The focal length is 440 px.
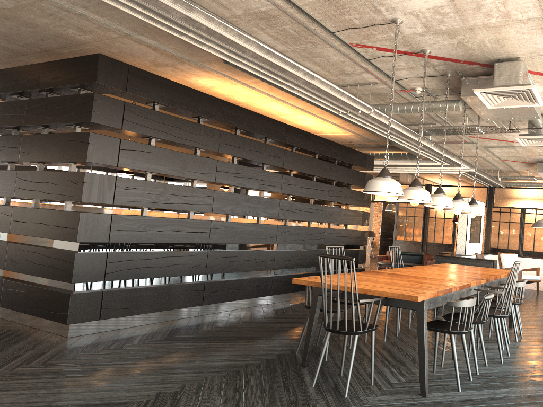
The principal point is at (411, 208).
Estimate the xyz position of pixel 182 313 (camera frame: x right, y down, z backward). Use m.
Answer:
(-2.75, 1.27, -5.30)

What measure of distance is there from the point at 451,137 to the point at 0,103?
6.40 m

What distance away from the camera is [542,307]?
27.7ft

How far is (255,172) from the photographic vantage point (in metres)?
6.19

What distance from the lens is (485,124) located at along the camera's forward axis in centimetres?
724

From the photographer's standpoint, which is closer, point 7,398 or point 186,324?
point 7,398

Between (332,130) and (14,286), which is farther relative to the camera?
(332,130)

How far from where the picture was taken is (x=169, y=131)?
4979 mm

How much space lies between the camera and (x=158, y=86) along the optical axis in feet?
15.8

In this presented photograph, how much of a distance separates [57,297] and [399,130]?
4.36 meters

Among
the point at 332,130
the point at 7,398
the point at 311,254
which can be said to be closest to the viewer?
the point at 7,398

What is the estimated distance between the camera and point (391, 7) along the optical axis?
3.67 metres

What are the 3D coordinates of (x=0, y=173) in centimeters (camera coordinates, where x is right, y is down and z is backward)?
(-452, -38, -485)

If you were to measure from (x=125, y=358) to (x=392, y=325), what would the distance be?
3011mm

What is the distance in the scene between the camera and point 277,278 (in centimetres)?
671

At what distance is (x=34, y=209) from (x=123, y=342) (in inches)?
68.2

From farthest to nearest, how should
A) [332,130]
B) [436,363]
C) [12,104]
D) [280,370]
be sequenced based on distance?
[332,130]
[12,104]
[436,363]
[280,370]

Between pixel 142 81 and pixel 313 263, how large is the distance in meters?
3.82

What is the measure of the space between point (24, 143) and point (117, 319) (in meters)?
2.14

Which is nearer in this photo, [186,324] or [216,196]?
[186,324]

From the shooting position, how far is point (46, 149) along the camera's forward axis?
4508 mm

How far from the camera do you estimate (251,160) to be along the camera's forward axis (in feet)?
20.0

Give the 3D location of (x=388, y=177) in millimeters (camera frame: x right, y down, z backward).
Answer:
(-192, -261, -3754)
